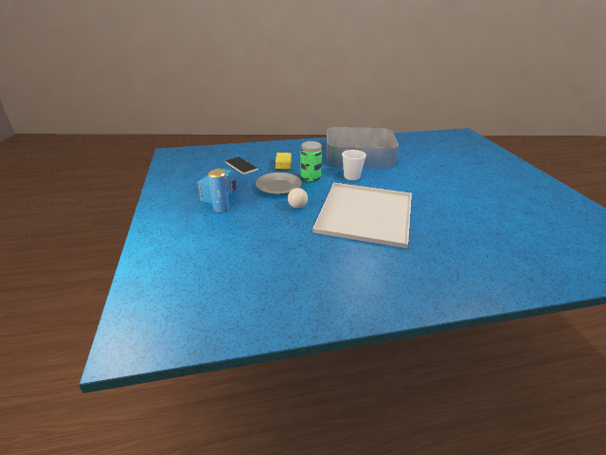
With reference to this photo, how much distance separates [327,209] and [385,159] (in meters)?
0.409

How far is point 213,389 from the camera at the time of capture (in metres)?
1.405

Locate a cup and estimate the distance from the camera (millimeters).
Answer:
(353, 165), 1345 millimeters

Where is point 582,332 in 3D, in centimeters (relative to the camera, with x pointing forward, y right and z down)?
(165.2, 126.9, 47.4)

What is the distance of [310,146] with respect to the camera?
1312 mm

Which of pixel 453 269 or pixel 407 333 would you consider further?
pixel 453 269

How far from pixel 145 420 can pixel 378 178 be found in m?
1.228

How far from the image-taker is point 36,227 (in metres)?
2.286

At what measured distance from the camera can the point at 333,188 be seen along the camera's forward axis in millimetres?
1329

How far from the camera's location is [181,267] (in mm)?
962

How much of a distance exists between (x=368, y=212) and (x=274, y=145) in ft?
2.214

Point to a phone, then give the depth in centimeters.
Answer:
(241, 165), 147.0 centimeters

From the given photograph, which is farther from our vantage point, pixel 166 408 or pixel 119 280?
pixel 166 408

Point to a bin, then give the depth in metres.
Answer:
(362, 139), 1.649 metres

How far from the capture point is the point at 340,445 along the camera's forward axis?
123.9 cm

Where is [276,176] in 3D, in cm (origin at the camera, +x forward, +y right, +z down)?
(138.3, -9.9, -19.2)

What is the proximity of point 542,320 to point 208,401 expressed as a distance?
152.5 cm

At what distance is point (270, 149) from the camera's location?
5.353ft

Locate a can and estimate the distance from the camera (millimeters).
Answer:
(219, 191), 1138 millimeters

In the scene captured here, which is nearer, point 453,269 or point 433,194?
point 453,269

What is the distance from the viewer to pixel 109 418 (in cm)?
130.8
